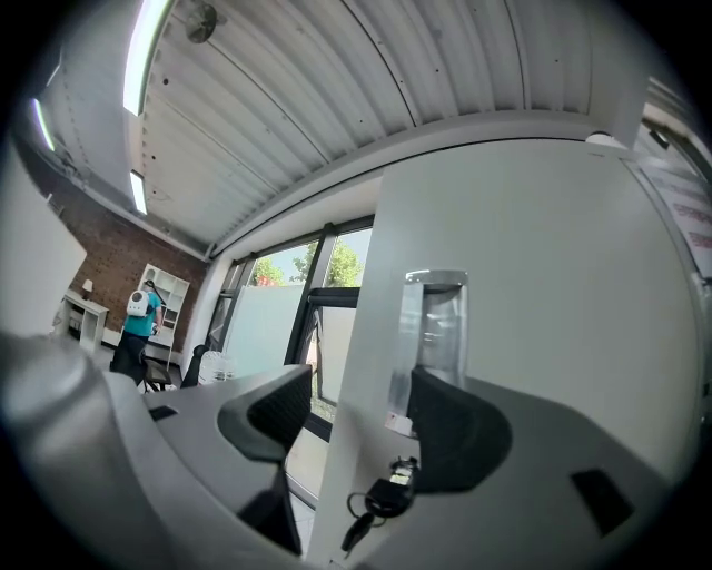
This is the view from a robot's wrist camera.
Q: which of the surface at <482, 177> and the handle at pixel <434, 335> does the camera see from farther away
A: the surface at <482, 177>
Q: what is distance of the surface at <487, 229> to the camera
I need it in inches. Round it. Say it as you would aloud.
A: four inches
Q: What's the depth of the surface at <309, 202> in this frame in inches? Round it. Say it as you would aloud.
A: fifty-two inches
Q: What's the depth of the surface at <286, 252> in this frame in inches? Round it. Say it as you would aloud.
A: seventy-six inches
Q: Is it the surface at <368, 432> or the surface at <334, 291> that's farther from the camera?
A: the surface at <334, 291>
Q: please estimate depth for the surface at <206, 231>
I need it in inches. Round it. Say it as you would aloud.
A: one hundred one inches
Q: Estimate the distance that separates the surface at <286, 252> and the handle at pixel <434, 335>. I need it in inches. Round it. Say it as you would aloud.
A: eighty-three inches
